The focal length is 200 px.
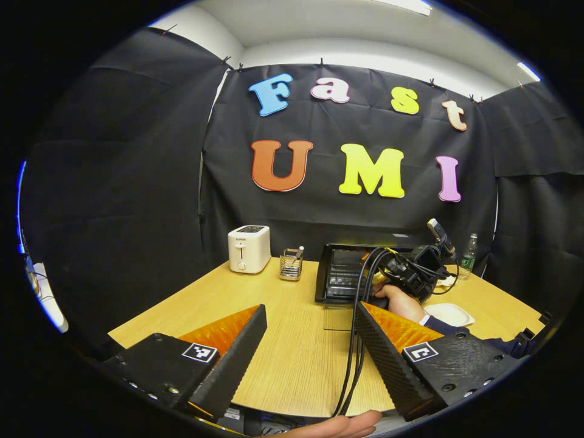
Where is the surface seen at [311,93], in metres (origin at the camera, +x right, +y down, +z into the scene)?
(0.084, -0.807, 0.878)

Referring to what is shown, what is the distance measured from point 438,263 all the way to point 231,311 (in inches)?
18.08

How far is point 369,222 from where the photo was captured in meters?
0.875

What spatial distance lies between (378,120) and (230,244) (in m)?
0.999

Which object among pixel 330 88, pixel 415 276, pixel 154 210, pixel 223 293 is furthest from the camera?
pixel 330 88

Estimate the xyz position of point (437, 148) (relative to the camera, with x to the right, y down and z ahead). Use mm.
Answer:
(802, -467, 795)

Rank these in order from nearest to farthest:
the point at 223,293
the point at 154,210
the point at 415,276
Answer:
the point at 415,276, the point at 223,293, the point at 154,210

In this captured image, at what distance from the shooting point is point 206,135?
91.0cm

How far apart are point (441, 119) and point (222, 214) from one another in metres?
1.439

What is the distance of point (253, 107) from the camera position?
3.005 ft

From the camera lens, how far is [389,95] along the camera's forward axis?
828mm

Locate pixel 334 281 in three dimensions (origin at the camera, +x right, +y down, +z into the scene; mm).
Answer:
(118, 200, 512)

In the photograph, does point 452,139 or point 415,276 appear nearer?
point 415,276

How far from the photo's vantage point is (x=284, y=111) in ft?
2.958

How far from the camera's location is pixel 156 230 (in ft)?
2.348

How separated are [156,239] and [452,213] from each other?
1470 millimetres

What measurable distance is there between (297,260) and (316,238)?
1.008 ft

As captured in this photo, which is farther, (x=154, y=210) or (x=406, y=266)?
(x=154, y=210)

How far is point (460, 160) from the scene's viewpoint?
735 mm

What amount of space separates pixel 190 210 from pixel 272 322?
76.7 cm

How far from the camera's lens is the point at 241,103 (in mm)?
906

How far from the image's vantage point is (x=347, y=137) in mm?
880
